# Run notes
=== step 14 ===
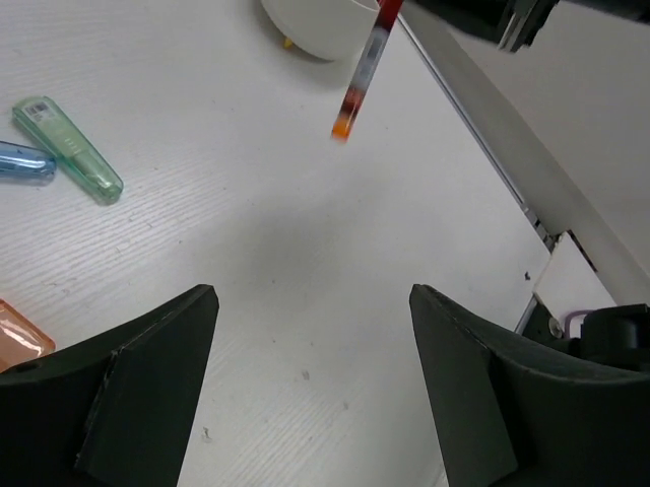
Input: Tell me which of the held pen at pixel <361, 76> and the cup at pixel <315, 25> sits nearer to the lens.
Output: the held pen
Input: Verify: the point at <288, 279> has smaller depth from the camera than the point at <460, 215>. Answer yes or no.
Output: yes
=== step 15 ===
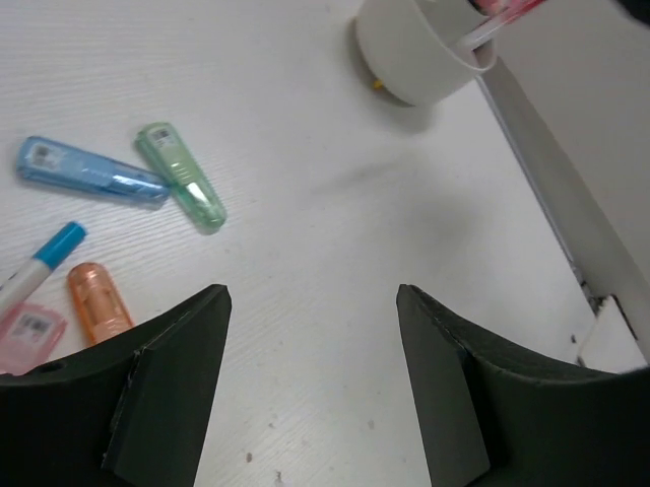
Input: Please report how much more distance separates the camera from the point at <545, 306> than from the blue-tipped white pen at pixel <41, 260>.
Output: about 325 millimetres
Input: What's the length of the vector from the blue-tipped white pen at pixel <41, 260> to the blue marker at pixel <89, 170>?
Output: about 61 millimetres
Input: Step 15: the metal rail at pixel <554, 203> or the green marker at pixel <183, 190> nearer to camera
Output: the green marker
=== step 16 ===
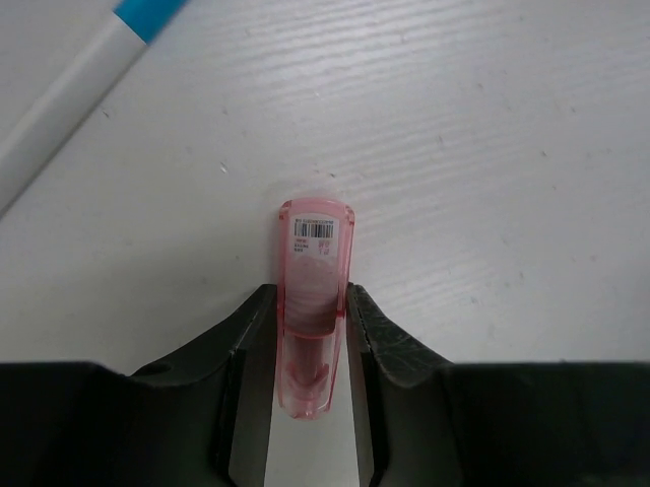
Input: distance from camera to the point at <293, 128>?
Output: about 143 millimetres
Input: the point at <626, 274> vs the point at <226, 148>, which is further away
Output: the point at <626, 274>
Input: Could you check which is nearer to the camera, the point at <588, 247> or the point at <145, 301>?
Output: the point at <145, 301>
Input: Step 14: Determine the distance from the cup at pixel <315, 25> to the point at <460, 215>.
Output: about 293 millimetres
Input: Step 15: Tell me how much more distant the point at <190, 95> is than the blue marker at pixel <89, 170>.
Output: about 71 millimetres
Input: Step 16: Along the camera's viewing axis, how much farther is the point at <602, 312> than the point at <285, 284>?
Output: about 38 millimetres
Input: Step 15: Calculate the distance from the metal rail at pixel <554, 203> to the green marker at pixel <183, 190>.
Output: about 642 millimetres
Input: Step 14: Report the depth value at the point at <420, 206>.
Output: about 488 millimetres
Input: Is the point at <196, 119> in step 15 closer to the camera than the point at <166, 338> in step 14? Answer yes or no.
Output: no
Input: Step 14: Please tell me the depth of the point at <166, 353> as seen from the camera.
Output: about 103 millimetres
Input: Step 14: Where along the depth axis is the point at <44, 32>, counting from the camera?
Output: about 302 millimetres
